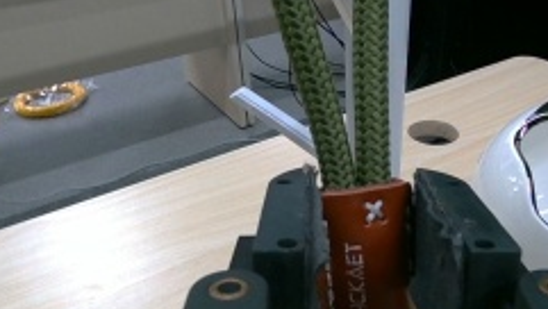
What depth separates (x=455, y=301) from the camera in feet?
0.242

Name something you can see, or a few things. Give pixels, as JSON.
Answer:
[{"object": "yellow ring", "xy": [51, 98]}]

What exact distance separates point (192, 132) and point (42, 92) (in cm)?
75.3

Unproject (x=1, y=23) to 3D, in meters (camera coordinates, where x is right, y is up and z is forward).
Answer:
(-0.710, 0.341, 1.386)

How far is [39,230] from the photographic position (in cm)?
40.1

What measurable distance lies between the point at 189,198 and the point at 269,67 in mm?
1656

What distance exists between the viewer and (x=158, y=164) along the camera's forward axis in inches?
69.50

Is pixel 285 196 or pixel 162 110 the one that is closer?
pixel 285 196

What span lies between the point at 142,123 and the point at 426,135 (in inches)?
66.15

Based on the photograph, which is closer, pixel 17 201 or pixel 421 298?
pixel 421 298

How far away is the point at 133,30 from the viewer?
5.037ft

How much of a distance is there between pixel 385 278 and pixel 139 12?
1.545 meters

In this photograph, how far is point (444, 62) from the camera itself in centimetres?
136.0

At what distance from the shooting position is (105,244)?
1.250ft

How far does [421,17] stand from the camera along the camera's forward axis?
137.7 cm

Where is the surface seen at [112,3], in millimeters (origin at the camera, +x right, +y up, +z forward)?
(-452, 427, 1471)

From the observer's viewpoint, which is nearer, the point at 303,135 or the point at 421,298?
the point at 421,298

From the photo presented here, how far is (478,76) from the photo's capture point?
585 millimetres
